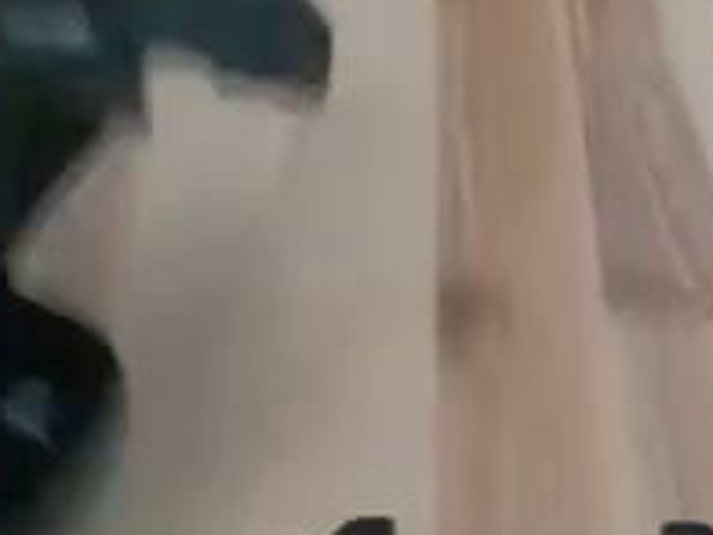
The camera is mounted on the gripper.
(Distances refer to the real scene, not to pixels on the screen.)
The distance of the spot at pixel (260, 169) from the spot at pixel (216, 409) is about 9.1 cm.
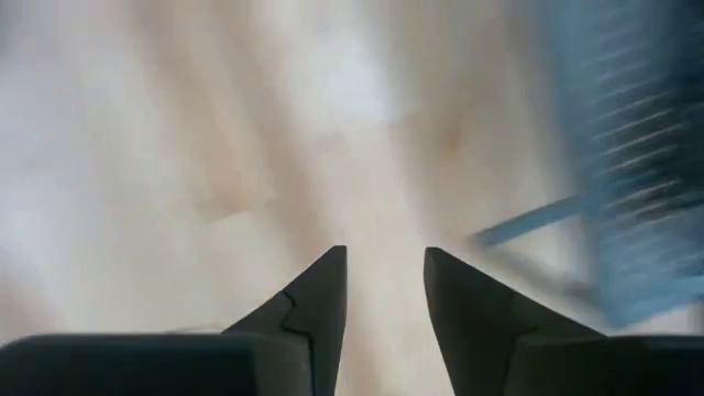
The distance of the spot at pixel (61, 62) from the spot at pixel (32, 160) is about 6.7 cm.
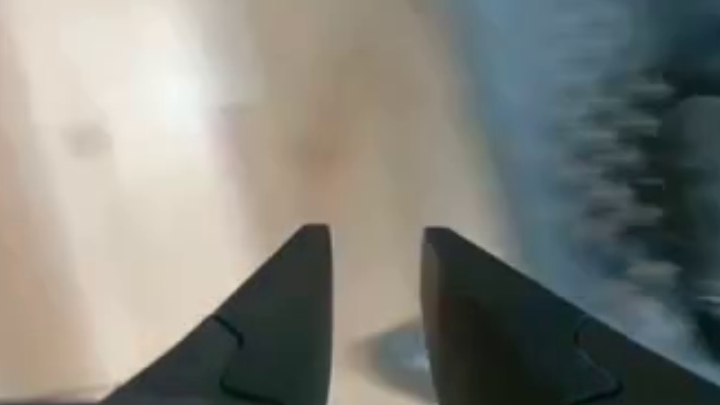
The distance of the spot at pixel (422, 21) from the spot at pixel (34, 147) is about 18.0 cm.
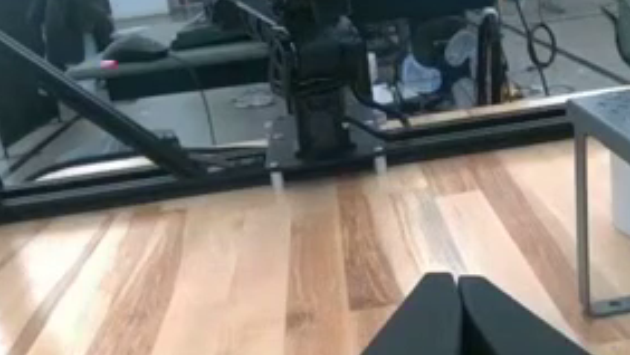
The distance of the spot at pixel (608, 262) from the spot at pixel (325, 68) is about 35.6 cm.
